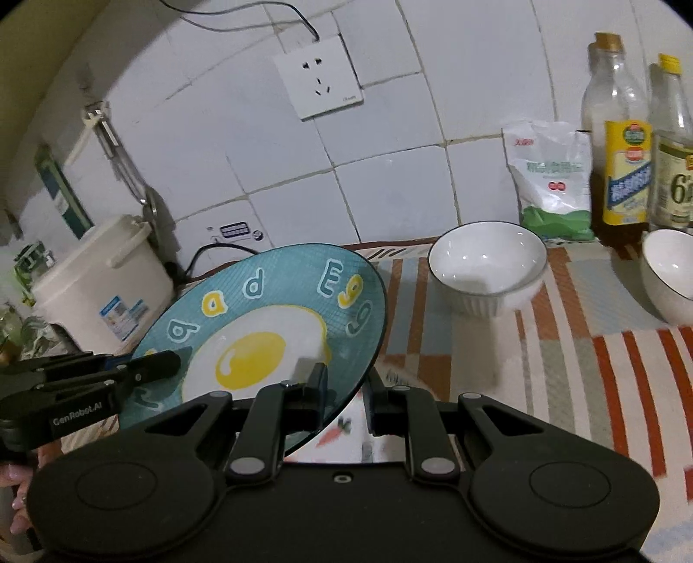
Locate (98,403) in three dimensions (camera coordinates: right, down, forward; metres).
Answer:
(-0.139, 0.059, 0.138)

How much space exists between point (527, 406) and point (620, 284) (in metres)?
0.187

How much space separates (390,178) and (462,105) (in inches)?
5.42

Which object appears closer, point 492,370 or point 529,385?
point 529,385

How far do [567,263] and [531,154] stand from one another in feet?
0.445

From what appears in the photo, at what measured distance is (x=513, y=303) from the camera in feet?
0.813

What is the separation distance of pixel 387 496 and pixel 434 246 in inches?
11.47

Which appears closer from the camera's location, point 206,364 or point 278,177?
point 206,364

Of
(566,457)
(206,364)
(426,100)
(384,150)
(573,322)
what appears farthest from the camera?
(384,150)

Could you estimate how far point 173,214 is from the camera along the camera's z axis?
0.533 m

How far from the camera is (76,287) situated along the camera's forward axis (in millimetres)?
374

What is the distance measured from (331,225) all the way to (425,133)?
0.646ft

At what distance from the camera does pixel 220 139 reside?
1.343 ft

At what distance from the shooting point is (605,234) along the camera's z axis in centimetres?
29.8

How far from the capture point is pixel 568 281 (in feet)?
0.941

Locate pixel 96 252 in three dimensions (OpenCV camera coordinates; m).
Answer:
(-0.396, -0.077, 0.405)

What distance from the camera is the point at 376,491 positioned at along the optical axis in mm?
52

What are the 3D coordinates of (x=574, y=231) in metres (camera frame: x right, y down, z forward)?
(0.279, -0.082, 0.309)

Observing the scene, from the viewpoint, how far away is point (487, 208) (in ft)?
1.276

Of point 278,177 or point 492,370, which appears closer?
point 492,370

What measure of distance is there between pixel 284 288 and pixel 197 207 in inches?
14.97

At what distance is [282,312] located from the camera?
22.5cm

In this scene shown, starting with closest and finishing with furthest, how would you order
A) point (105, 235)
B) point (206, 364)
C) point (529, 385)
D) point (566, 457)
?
point (566, 457) → point (206, 364) → point (529, 385) → point (105, 235)
